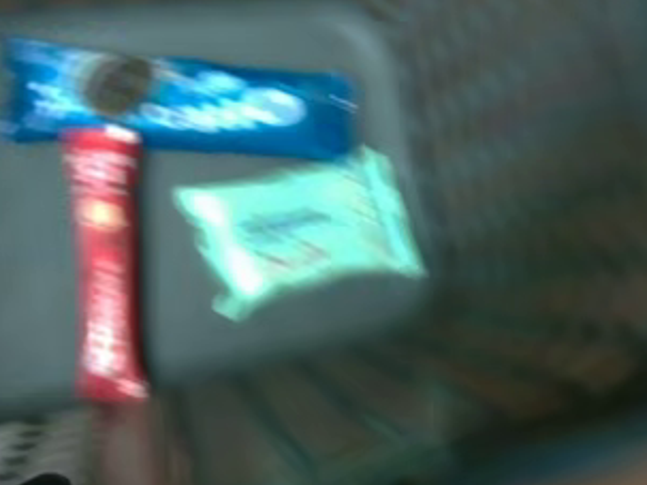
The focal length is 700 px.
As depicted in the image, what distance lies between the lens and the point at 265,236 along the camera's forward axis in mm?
426

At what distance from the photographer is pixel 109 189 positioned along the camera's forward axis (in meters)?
0.42

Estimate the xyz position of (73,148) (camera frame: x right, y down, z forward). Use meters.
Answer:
(-0.141, -0.053, 0.417)

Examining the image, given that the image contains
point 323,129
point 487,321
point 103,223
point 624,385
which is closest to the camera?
point 624,385

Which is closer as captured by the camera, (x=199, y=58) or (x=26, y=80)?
(x=26, y=80)

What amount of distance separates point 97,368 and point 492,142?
256 mm

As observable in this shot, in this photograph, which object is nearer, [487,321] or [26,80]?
[487,321]

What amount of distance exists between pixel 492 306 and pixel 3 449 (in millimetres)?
257

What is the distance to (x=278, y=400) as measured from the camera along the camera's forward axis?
373 mm

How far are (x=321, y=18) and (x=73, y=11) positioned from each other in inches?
6.06

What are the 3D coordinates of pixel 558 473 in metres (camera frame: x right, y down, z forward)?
(0.076, 0.075, 0.215)

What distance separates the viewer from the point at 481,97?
15.07 inches

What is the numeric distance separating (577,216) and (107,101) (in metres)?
0.27

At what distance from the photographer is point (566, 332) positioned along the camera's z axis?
30.7 centimetres

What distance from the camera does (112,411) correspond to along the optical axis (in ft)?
1.28

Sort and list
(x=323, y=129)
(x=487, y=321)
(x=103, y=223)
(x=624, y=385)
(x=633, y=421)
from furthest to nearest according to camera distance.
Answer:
(x=323, y=129)
(x=103, y=223)
(x=487, y=321)
(x=624, y=385)
(x=633, y=421)

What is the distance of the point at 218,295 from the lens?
1.445 ft

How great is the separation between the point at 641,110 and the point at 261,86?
0.24 metres

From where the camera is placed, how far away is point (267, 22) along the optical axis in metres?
0.47

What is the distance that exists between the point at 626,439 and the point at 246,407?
8.18 inches

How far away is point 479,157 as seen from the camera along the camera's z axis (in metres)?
0.40

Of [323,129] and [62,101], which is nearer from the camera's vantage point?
[62,101]

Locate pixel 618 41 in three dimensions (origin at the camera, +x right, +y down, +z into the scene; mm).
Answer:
(121, -83, 276)
